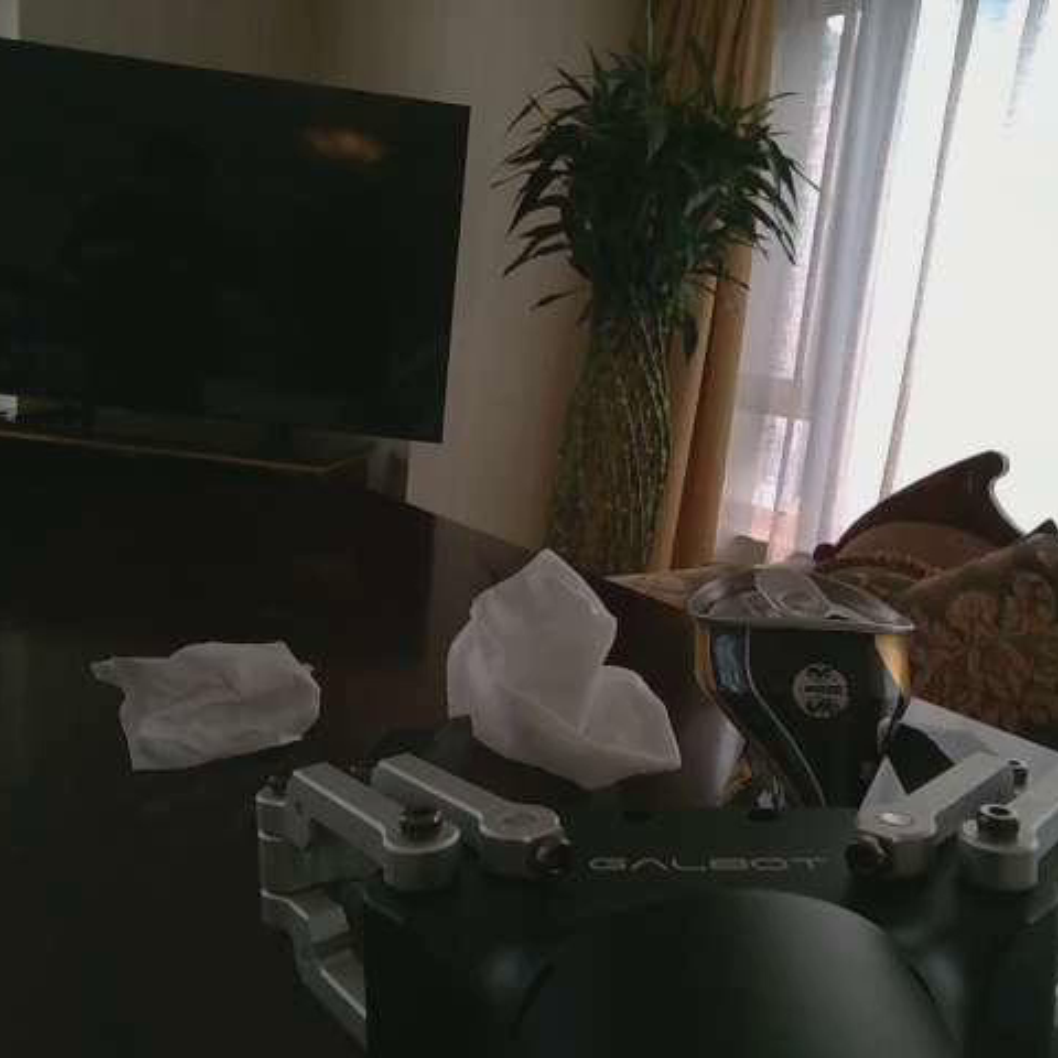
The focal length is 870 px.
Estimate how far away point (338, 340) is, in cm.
238.5
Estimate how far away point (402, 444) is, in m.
2.709
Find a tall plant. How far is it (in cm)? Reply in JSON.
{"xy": [633, 265], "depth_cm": 208.2}
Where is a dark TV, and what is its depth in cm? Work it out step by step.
Position in the image: (206, 234)
Endpoints: (169, 414), (212, 71)
Span in pixels = √((212 − 169)² + (414 − 71)²) = 346 px
Real span ≈ 90.5 cm
Depth = focal length × real span ÷ span in pixels = 870 × 90.5 ÷ 346 = 227.6 cm
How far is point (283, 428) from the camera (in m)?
2.491
